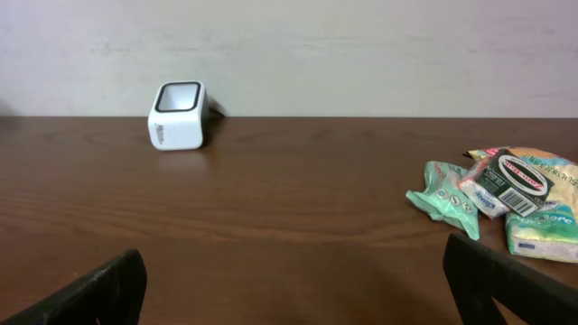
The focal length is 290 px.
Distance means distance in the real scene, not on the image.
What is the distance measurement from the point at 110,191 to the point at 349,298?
1.139 ft

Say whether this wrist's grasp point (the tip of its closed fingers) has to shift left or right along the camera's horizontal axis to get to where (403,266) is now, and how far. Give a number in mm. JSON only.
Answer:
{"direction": "right", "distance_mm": 117}

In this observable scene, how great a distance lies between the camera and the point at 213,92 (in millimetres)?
603

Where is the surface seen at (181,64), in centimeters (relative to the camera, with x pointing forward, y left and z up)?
(57.8, 20.9, 19.1)

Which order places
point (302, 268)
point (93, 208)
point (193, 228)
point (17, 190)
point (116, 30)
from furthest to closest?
point (116, 30)
point (17, 190)
point (93, 208)
point (193, 228)
point (302, 268)

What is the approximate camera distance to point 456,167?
383 millimetres

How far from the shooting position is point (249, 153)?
19.33 inches

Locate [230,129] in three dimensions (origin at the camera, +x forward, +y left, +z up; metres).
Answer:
(0.577, 0.109, 0.062)

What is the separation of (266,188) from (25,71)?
61.0 centimetres

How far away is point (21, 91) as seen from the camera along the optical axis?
64.4 cm

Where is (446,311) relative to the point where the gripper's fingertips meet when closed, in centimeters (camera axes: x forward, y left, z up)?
(15.7, -13.9, -9.5)

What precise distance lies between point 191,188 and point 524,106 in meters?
0.632

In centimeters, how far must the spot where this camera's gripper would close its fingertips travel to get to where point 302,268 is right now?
21.3

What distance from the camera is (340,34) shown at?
20.53 inches

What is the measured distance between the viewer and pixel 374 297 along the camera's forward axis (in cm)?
26.5

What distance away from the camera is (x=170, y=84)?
532mm

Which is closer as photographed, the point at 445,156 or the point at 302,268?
the point at 302,268

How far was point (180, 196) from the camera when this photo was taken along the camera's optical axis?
39.8 cm

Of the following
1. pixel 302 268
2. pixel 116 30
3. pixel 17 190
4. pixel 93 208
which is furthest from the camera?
pixel 116 30

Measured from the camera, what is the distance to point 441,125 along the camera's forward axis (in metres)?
0.567

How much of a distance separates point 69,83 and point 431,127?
0.753 m

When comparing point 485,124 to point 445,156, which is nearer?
point 445,156

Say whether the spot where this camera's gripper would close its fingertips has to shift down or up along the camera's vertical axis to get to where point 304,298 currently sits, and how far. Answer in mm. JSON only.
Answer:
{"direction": "down", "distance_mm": 90}

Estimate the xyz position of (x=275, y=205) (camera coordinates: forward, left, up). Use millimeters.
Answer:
(377, 14, -57)

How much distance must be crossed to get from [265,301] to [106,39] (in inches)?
22.76

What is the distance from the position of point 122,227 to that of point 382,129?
18.02 inches
